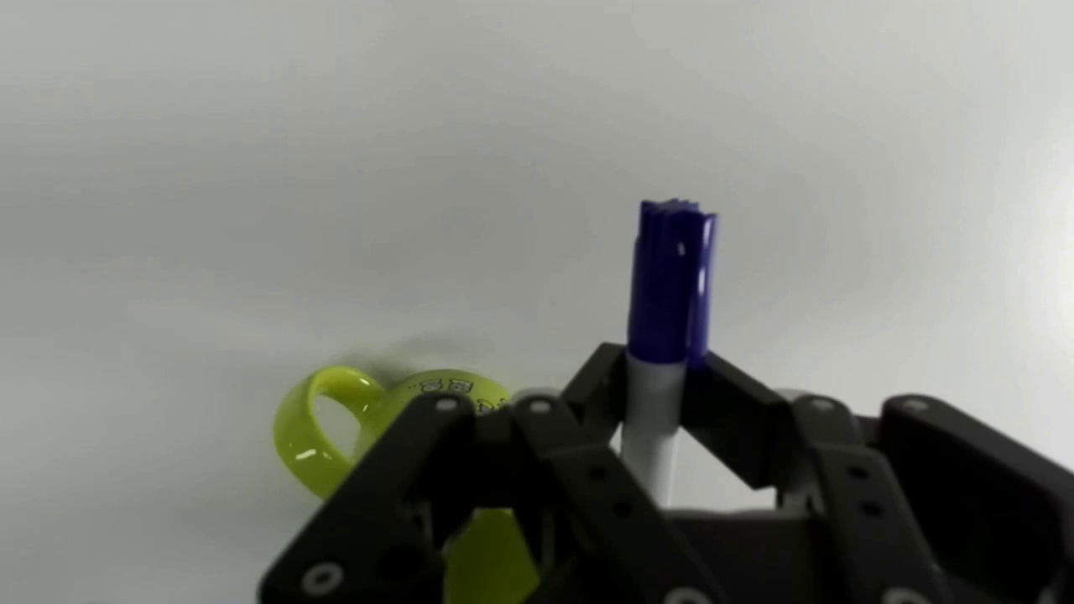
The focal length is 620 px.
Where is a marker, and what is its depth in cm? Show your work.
Pixel: (669, 246)
Edge pixels: (626, 349), (693, 354)
Span in the image = sqrt((693 - 626)^2 + (354 - 349)^2) = 67 px
Real span ≈ 1.6 cm
Depth = focal length * real span / span in the image = 620 * 1.6 / 67 = 14.8 cm
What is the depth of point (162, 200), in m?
0.25
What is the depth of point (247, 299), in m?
0.26
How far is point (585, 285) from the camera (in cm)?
28.2
